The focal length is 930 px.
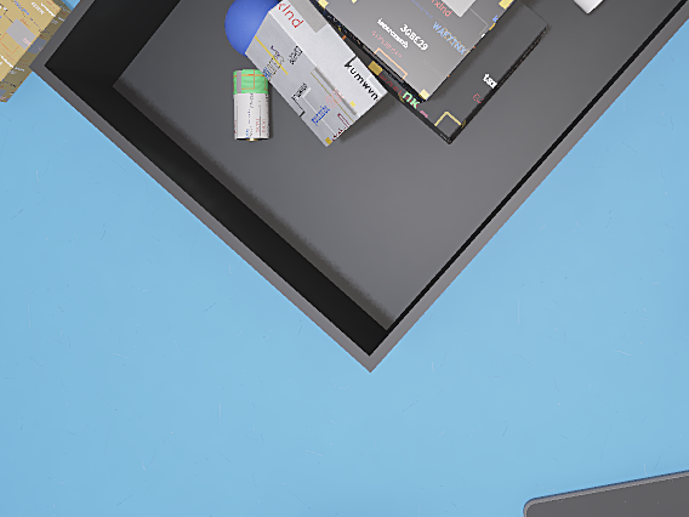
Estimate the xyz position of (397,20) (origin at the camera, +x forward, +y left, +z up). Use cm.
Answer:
(55.8, -3.2, 14.3)

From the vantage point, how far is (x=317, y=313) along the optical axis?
0.596m

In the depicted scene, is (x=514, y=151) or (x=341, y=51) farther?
(x=514, y=151)

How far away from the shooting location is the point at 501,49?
2.040 feet

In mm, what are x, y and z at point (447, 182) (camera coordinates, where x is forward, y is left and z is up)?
(695, -76, 57)

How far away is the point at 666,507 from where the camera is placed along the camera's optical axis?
0.683 metres

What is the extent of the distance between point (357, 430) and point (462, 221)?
0.180m

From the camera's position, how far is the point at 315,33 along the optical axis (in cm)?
57.7

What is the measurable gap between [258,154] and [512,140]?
191 mm

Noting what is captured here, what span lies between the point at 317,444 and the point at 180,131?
26.5cm

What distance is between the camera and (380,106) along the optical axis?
69.8cm

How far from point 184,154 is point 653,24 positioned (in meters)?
0.356

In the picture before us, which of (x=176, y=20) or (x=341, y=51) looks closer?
(x=341, y=51)

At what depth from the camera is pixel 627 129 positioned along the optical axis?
67.7 centimetres

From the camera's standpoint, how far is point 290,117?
0.708 meters

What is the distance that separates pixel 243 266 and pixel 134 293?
9.1cm

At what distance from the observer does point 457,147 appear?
69.2 cm

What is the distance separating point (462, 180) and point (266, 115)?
15.4 cm

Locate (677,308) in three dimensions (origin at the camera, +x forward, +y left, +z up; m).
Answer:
(0.681, -0.243, -0.037)

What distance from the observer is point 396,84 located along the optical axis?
631mm
